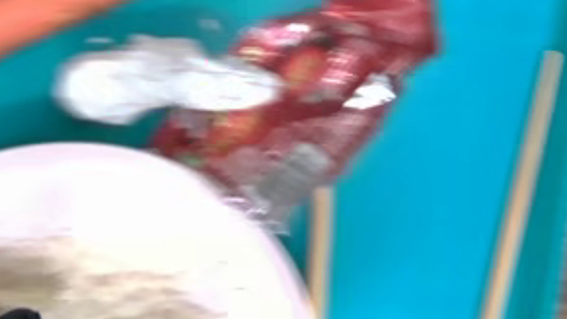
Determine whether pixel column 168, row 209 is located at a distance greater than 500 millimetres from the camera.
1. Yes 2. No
2
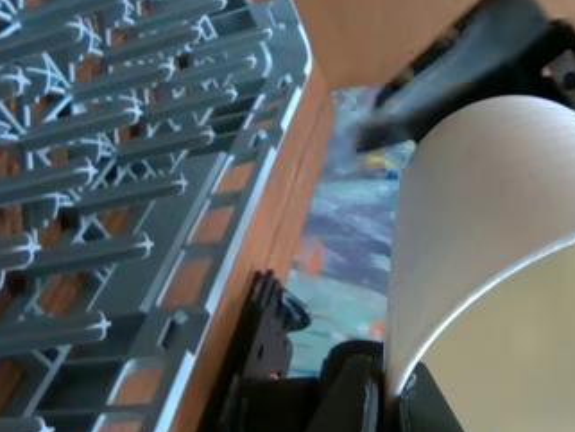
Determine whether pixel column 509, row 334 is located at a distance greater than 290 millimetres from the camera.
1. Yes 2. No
2
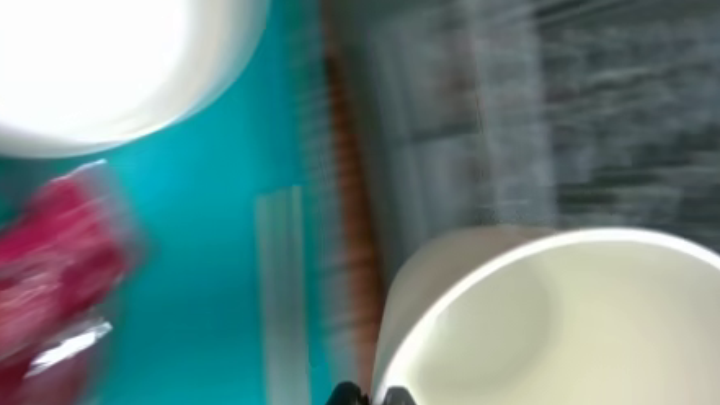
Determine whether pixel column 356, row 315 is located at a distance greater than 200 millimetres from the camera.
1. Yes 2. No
1
